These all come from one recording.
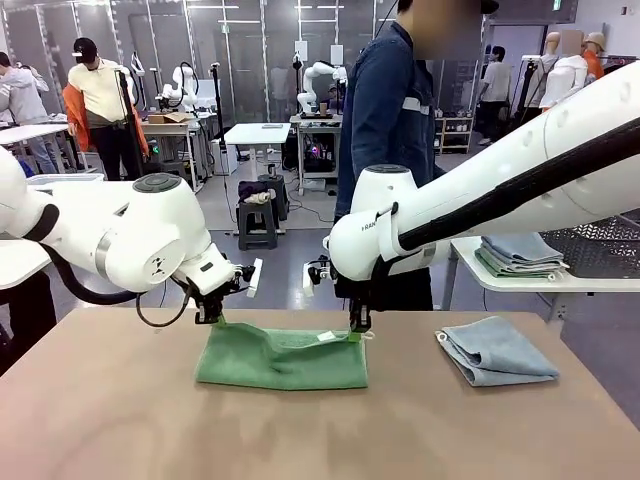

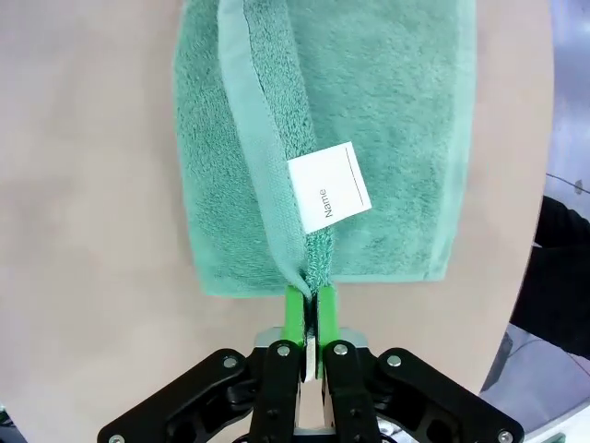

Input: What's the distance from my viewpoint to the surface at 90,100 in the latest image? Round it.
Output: 7 inches
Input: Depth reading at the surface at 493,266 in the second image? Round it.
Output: 10 inches
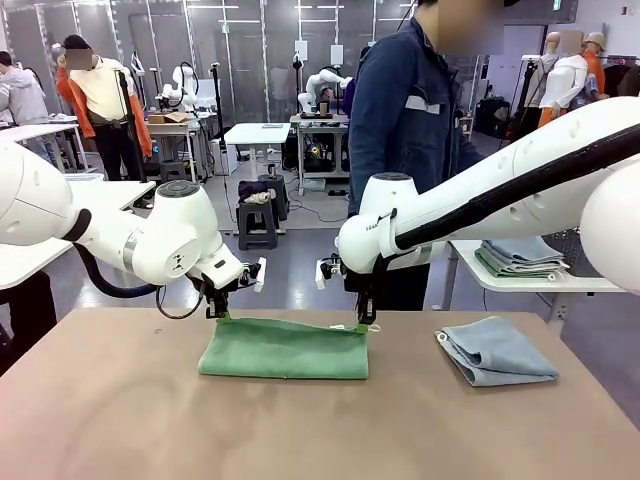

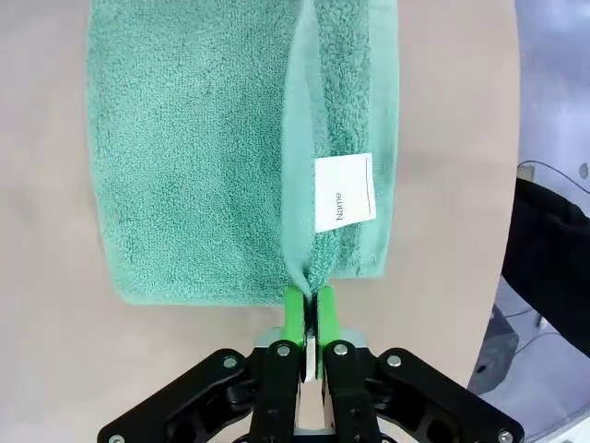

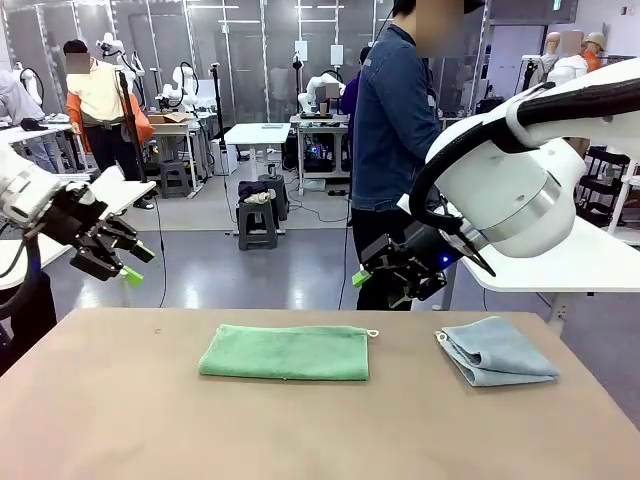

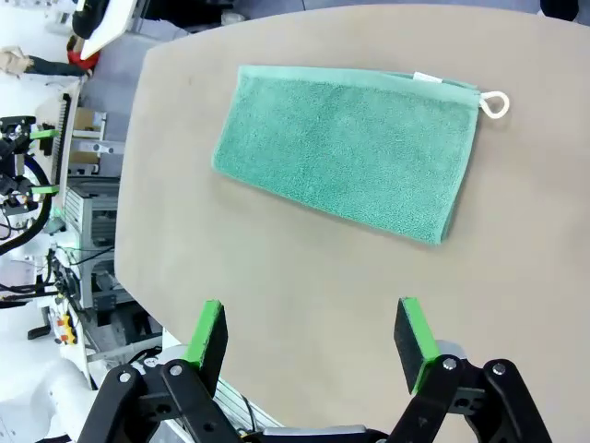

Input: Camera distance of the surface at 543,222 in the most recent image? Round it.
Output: 10 inches
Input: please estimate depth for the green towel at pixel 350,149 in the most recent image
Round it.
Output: 15 inches
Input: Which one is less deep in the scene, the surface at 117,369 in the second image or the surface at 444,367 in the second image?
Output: the surface at 117,369 in the second image
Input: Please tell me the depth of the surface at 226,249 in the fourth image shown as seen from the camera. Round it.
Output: 7 inches
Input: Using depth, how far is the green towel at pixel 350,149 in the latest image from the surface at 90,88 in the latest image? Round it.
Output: 178 inches
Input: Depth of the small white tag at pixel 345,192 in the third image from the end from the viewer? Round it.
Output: 7 inches
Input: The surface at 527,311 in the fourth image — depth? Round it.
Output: 54 inches
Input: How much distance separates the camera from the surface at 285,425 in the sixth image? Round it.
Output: 18 inches
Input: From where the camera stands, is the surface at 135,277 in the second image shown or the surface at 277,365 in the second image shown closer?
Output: the surface at 277,365 in the second image shown
